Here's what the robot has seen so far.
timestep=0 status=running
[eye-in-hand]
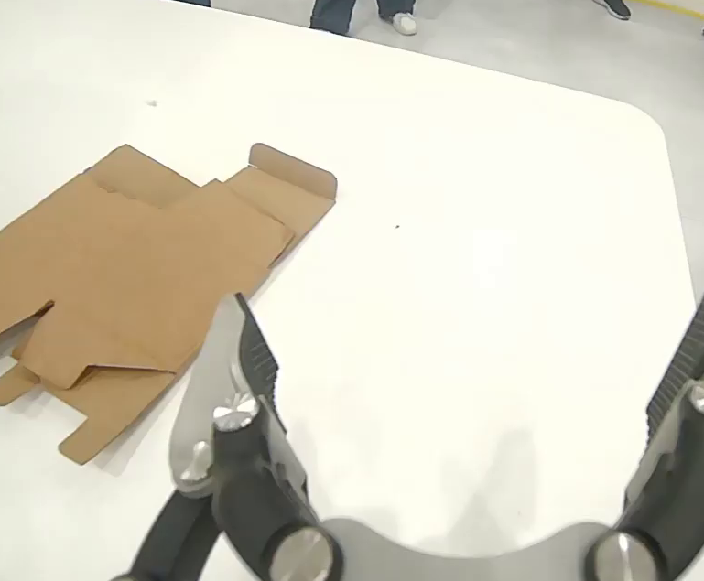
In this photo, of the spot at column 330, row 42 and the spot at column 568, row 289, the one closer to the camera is the spot at column 568, row 289.
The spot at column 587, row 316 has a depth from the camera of 27.4cm.
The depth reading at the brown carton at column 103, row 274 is 28.3cm.
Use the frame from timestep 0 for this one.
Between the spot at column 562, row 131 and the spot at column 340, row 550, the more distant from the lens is the spot at column 562, row 131.
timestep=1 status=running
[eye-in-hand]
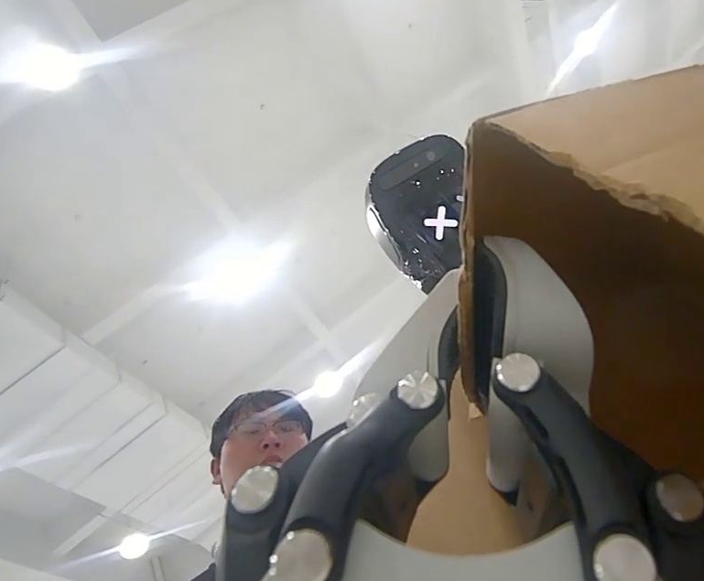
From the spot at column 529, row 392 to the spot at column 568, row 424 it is 0.9cm.
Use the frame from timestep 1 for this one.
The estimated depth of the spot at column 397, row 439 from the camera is 8.1cm.
